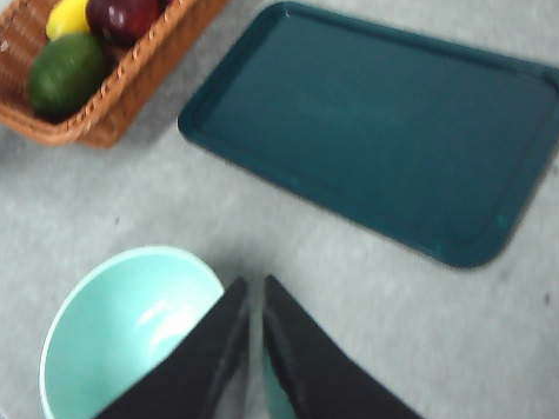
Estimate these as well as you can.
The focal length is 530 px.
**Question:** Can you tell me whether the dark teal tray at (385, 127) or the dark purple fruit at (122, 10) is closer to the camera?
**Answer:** The dark teal tray

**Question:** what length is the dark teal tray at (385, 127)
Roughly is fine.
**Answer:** 10 in

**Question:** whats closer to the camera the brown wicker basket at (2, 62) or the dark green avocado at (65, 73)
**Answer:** The dark green avocado

